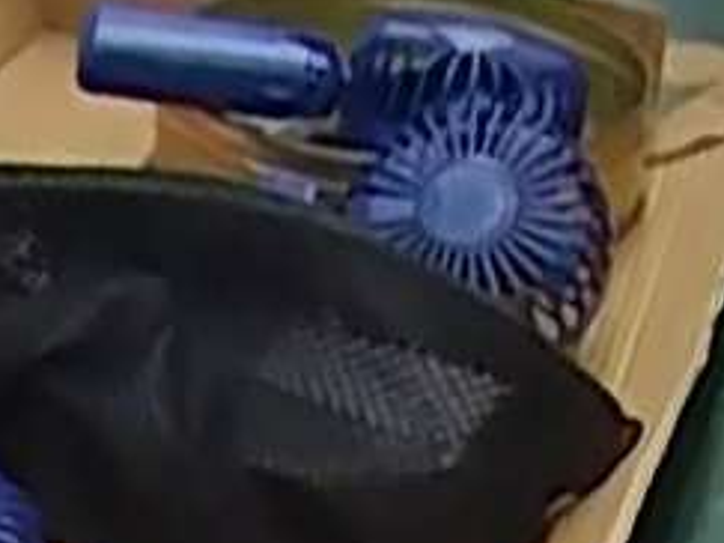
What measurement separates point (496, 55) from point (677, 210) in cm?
10.7

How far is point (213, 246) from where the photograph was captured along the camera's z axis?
0.59m

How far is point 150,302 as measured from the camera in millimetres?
599

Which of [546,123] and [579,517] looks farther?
[546,123]

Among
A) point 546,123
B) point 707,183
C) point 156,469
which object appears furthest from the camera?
point 707,183

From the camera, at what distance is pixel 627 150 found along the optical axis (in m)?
0.82

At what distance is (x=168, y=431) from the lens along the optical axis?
0.56 metres

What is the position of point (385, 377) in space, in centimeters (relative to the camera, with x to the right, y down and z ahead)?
(0.6, 2.8, 58.7)

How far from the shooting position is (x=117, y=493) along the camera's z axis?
0.57 meters

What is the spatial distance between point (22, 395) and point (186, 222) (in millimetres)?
64

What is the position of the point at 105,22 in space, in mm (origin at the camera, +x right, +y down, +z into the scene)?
(-85, -83, 732)

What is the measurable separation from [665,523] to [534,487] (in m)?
0.05

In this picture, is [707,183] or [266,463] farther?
[707,183]

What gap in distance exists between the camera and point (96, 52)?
0.74m

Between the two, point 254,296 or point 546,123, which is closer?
point 254,296

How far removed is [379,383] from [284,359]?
0.03 meters

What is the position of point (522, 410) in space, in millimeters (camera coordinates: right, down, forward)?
(43, 37, 593)

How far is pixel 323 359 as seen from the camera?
58.9 centimetres

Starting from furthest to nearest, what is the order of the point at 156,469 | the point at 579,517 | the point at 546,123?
1. the point at 546,123
2. the point at 579,517
3. the point at 156,469

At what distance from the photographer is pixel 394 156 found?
2.298 ft

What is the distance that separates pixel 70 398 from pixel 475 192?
0.16 metres

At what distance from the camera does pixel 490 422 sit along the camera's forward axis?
587 millimetres

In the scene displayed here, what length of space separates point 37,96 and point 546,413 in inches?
14.94
